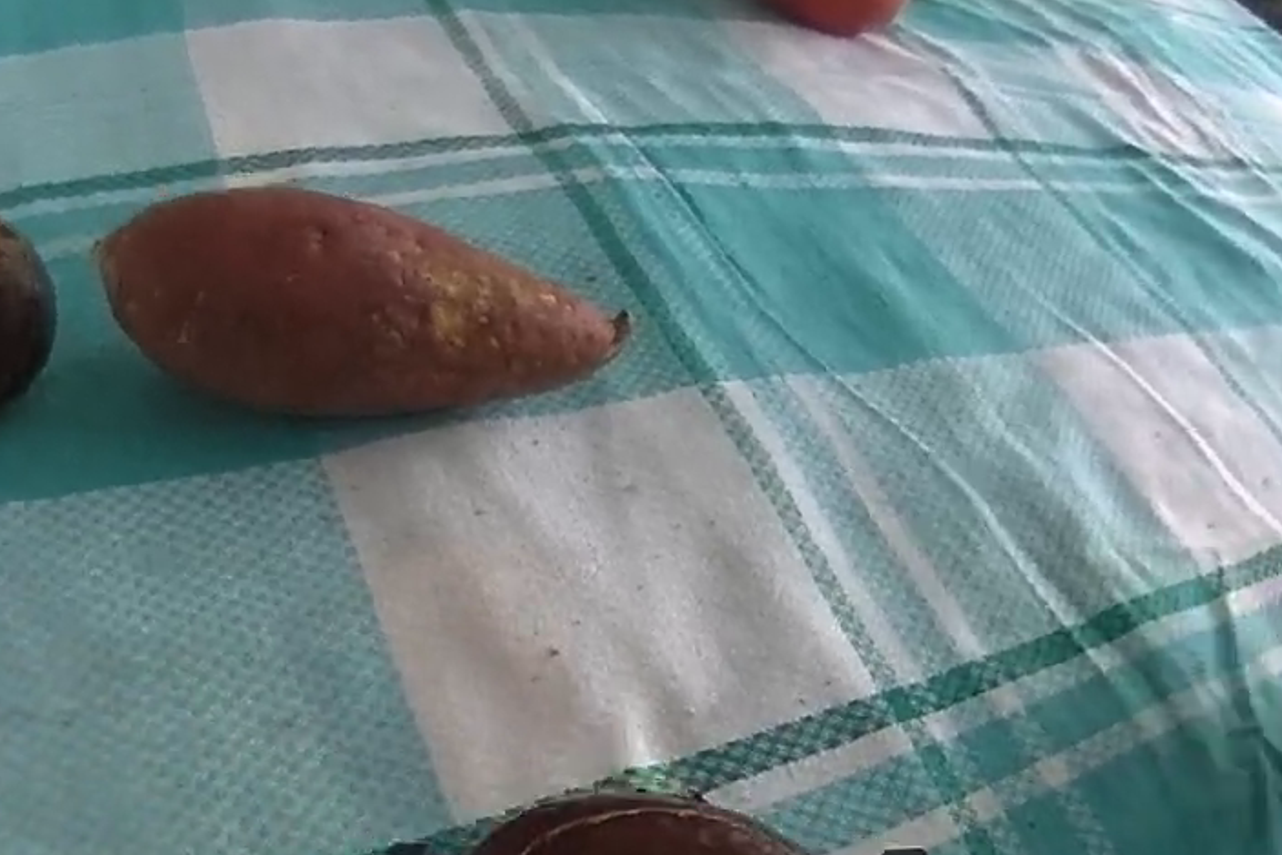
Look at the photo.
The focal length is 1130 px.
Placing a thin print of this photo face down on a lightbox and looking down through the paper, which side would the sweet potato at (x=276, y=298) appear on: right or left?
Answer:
Right.
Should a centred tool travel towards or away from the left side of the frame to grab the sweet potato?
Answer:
Towards.
